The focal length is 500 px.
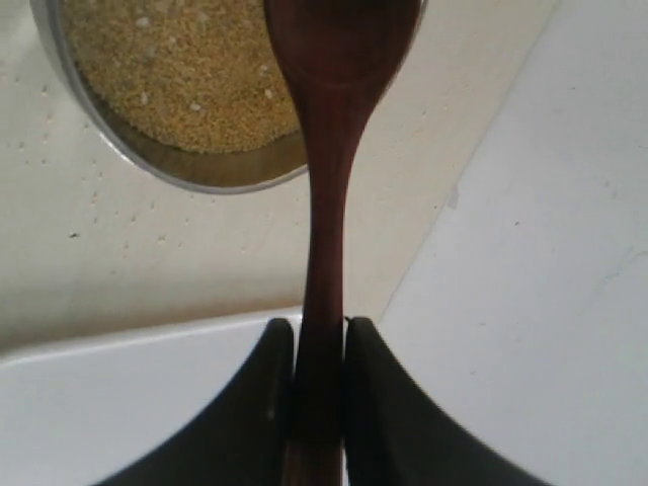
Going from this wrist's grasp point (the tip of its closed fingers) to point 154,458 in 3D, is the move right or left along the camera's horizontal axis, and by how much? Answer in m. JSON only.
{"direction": "left", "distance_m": 0.021}

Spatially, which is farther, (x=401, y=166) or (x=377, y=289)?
(x=377, y=289)

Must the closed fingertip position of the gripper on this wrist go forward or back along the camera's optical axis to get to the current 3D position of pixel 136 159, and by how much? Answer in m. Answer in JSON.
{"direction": "forward", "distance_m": 0.026}

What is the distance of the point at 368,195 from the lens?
0.379 m

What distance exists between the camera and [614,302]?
393mm

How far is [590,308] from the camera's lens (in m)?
0.404

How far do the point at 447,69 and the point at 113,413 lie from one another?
319 millimetres

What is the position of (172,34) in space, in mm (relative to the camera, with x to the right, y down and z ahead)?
(-48, -60, 161)

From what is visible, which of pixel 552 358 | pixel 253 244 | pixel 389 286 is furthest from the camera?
pixel 389 286

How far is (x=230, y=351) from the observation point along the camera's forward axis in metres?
0.367

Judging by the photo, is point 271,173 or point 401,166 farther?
point 401,166

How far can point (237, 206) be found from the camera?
0.941 feet

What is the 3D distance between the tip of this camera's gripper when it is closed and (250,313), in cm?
24.1

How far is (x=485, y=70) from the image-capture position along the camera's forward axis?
1.289 ft

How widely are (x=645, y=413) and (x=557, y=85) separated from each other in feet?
0.870

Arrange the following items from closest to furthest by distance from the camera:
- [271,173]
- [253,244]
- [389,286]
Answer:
[271,173] < [253,244] < [389,286]

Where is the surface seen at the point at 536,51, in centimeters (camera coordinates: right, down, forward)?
(18.1, -14.4, 42.5)

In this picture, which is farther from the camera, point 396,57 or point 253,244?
point 253,244

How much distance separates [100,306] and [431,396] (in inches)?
14.03

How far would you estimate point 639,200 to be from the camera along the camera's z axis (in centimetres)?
38.1

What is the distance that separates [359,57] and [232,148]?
9.4 cm

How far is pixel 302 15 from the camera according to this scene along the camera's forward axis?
11.4cm

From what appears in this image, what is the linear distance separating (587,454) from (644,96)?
0.285 metres

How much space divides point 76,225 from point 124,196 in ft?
0.077

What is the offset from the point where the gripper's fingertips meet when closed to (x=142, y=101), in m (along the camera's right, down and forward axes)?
(-0.058, -0.071, 0.043)

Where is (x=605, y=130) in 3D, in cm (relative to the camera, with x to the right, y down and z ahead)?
(22.2, -7.2, 39.4)

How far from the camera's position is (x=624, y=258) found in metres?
0.388
